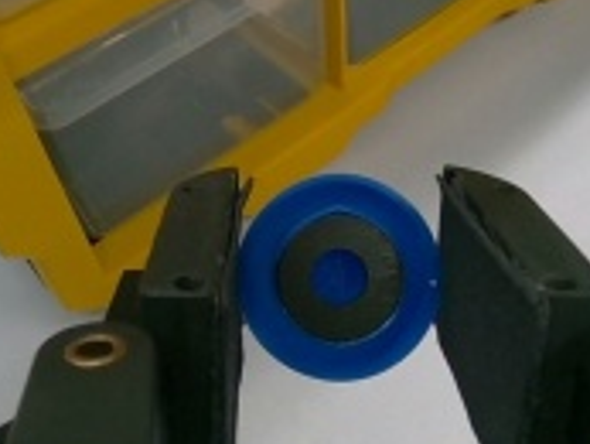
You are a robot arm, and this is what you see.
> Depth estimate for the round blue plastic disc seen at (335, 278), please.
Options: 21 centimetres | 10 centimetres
10 centimetres
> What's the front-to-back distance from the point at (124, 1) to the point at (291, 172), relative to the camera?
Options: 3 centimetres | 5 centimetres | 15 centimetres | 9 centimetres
9 centimetres
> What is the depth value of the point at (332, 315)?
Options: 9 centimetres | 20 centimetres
9 centimetres
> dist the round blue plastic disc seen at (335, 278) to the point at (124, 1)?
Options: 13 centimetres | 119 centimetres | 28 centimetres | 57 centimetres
13 centimetres
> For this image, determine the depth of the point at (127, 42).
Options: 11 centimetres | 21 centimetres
21 centimetres
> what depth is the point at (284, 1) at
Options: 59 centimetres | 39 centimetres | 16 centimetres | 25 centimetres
25 centimetres
